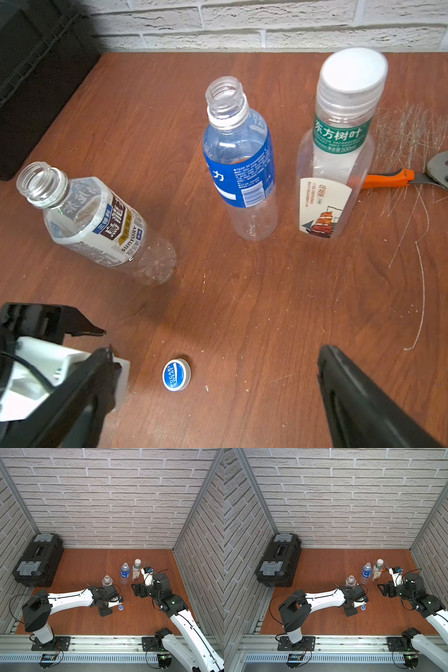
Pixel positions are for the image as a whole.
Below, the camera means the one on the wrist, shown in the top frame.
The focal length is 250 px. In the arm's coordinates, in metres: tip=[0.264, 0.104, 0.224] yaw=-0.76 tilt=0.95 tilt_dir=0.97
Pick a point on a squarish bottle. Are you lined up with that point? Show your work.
Squarish bottle: at (333, 166)
Going straight down, the gripper lands at: (261, 359)
Offset right in the picture ≈ 0.079 m
Offset up in the picture ≈ 0.132 m
Picture right, in the arm's axes = (cos(yaw), sin(yaw)) = (cos(-0.76), sin(-0.76)) = (0.725, -0.689)
Picture up, in the arm's axes = (-sin(yaw), cos(yaw)) = (0.689, 0.725)
Move = offset right × picture right + offset up × picture up = 0.079 × (0.725, -0.689) + 0.132 × (0.689, 0.725) = (0.148, 0.041) m
Goal = tip + move = (0.264, 0.104) + (0.148, 0.041) = (0.412, 0.145) m
Distance to move = √(0.148² + 0.041²) = 0.154 m
Lined up (within 0.02 m)? 0.154 ≥ 0.02, so no
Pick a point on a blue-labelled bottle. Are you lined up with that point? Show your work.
Blue-labelled bottle: at (240, 162)
Going straight down, the gripper lands at: (261, 359)
Offset right in the picture ≈ 0.005 m, ignoring height (the point only appears left of the landing spot because of the viewpoint)
Offset up in the picture ≈ 0.131 m
Picture right, in the arm's axes = (cos(yaw), sin(yaw)) = (cos(-0.76), sin(-0.76)) = (0.725, -0.689)
Picture up, in the arm's axes = (-sin(yaw), cos(yaw)) = (0.689, 0.725)
Move = offset right × picture right + offset up × picture up = 0.005 × (0.725, -0.689) + 0.131 × (0.689, 0.725) = (0.094, 0.092) m
Goal = tip + move = (0.264, 0.104) + (0.094, 0.092) = (0.358, 0.196) m
Distance to move = √(0.094² + 0.092²) = 0.132 m
Lined up (within 0.02 m)? 0.132 ≥ 0.02, so no
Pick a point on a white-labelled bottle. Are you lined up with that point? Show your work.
White-labelled bottle: at (97, 225)
Going straight down, the gripper lands at: (261, 359)
Offset right in the picture ≈ -0.119 m
Offset up in the picture ≈ 0.094 m
Picture right, in the arm's axes = (cos(yaw), sin(yaw)) = (cos(-0.76), sin(-0.76)) = (0.725, -0.689)
Picture up, in the arm's axes = (-sin(yaw), cos(yaw)) = (0.689, 0.725)
Move = offset right × picture right + offset up × picture up = -0.119 × (0.725, -0.689) + 0.094 × (0.689, 0.725) = (-0.022, 0.150) m
Goal = tip + move = (0.264, 0.104) + (-0.022, 0.150) = (0.242, 0.254) m
Distance to move = √((-0.022)² + 0.150²) = 0.152 m
Lined up (within 0.02 m)? 0.152 ≥ 0.02, so no
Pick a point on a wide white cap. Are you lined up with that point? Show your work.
Wide white cap: at (354, 71)
Going straight down, the gripper lands at: (261, 359)
Offset right in the picture ≈ 0.085 m
Offset up in the picture ≈ 0.154 m
Picture right, in the arm's axes = (cos(yaw), sin(yaw)) = (cos(-0.76), sin(-0.76)) = (0.725, -0.689)
Picture up, in the arm's axes = (-sin(yaw), cos(yaw)) = (0.689, 0.725)
Move = offset right × picture right + offset up × picture up = 0.085 × (0.725, -0.689) + 0.154 × (0.689, 0.725) = (0.168, 0.053) m
Goal = tip + move = (0.264, 0.104) + (0.168, 0.053) = (0.432, 0.157) m
Distance to move = √(0.168² + 0.053²) = 0.176 m
Lined up (within 0.02 m)? 0.176 ≥ 0.02, so no
